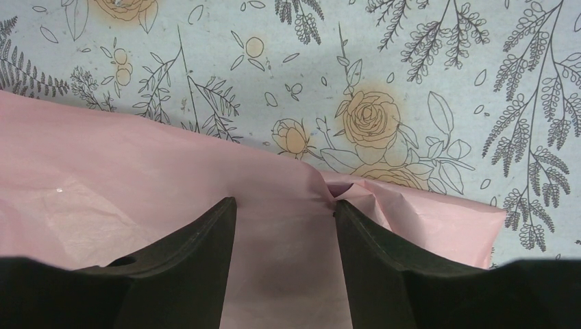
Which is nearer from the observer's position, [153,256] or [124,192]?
[153,256]

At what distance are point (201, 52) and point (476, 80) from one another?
0.128 metres

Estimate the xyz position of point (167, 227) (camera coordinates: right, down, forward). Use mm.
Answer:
(-67, 33, 159)

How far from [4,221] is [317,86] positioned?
7.53 inches

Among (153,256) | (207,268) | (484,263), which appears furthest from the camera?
(484,263)

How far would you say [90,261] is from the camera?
0.542ft

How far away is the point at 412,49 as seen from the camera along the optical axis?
0.417ft

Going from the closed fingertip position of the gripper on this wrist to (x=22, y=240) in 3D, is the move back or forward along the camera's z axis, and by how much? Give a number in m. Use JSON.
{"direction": "forward", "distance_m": 0.020}

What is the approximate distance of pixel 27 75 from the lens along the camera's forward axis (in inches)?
6.82

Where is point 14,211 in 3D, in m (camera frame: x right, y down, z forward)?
(-0.156, 0.025, 0.164)

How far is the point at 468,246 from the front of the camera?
140mm

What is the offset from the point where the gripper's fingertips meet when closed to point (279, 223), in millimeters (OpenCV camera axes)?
(-4, 10, 3)

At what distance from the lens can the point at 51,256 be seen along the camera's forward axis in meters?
0.168

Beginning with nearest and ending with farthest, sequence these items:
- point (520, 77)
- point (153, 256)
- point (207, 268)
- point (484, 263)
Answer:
point (153, 256), point (207, 268), point (520, 77), point (484, 263)

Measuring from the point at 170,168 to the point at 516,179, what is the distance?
0.164 metres

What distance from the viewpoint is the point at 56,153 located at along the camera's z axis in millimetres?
152

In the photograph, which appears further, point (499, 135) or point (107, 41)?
point (107, 41)

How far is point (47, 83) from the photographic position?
17.2 centimetres

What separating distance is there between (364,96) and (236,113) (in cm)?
6.4

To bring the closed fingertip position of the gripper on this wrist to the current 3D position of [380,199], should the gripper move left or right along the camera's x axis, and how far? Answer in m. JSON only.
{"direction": "right", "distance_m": 0.045}

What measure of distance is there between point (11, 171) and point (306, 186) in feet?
0.519

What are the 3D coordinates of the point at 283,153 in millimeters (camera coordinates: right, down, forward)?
(-4, -7, 152)

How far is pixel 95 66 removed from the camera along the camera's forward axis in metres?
0.162

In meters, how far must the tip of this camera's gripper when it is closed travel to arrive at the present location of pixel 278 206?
0.005

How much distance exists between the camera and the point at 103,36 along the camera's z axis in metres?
0.156

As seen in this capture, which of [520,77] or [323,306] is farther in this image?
[323,306]
